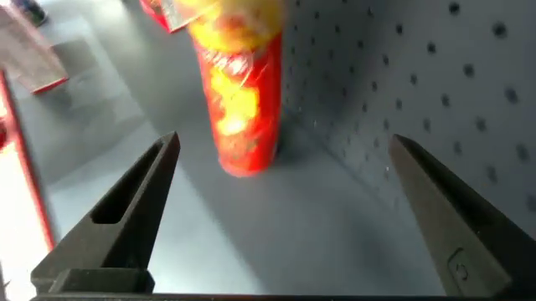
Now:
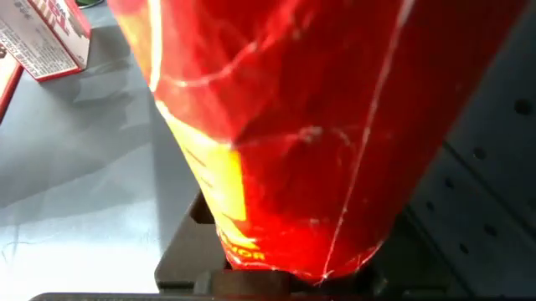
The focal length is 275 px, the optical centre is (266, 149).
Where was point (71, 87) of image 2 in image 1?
[64, 94]
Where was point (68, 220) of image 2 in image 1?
[113, 167]
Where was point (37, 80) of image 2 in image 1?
[33, 93]
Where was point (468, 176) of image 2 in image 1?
[307, 91]
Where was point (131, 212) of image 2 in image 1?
hidden
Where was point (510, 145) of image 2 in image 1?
[311, 74]
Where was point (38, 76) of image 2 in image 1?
[34, 89]
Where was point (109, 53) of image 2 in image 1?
[80, 65]
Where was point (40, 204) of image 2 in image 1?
[89, 165]
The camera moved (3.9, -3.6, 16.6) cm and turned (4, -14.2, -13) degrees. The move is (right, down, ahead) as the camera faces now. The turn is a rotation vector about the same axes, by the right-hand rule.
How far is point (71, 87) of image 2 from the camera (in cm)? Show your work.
Same point in image 1: (64, 94)
Lens distortion: small
Corrected for the turn = (64, 94) rotated by (-4, 14.2, 13) degrees = (168, 88)
Shift in x = 168 − 71 = 97 px
Pixels from centre = 168 − 266 = -98 px
Depth = (focal length × move right − pixels from centre × move ahead) / shift = (275 × 3.9 − (-98) × 16.6) / 97 = (1072.5 − (-1626.8)) / 97 = 2699.3 / 97 = 27.8 cm
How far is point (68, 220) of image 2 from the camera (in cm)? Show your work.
Same point in image 1: (113, 167)
Lens distortion: small
Corrected for the turn = (113, 167) rotated by (-4, 14.2, 13) degrees = (190, 159)
Shift in x = 190 − 68 = 122 px
Pixels from centre = 190 − 266 = -76 px
Depth = (focal length × move right − pixels from centre × move ahead) / shift = (275 × 3.9 − (-76) × 16.6) / 122 = (1072.5 − (-1261.6)) / 122 = 2334.1 / 122 = 19.1 cm
